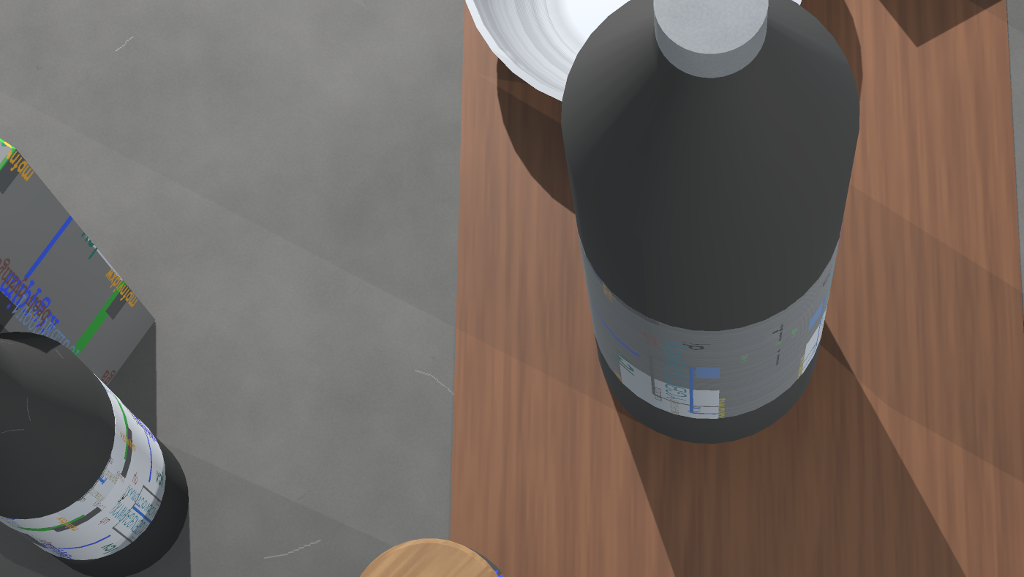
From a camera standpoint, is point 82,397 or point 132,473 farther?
point 132,473

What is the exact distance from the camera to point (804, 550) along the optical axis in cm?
84.5

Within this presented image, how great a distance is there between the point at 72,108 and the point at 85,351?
0.416 feet

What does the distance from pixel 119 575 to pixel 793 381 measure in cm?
27.2

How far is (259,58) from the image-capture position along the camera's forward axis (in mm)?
926

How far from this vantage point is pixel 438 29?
3.030 feet

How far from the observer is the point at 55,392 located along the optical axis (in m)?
0.720

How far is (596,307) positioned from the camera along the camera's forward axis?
77.3 cm

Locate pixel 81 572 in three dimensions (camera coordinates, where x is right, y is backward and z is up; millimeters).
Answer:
(-168, -864, -111)

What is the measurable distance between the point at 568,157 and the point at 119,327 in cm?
27.9

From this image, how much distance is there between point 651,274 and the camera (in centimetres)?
67.0

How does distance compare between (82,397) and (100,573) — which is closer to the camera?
(82,397)

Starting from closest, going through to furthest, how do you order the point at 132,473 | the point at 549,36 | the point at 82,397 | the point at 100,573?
the point at 82,397, the point at 132,473, the point at 100,573, the point at 549,36

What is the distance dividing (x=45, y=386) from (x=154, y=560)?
16.5 cm

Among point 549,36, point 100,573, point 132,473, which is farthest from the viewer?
point 549,36

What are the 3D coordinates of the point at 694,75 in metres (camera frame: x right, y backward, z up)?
(0.049, -0.589, 0.057)

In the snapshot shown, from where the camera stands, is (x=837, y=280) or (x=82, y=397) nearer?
(x=82, y=397)

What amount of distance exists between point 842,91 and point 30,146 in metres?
0.410

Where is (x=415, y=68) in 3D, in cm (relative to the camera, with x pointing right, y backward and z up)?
(-4.0, -91.9, 9.1)

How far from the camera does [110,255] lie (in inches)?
35.63

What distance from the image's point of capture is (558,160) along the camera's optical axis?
90.1 centimetres

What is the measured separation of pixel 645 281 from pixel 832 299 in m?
0.213

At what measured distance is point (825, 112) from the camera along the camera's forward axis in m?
0.629
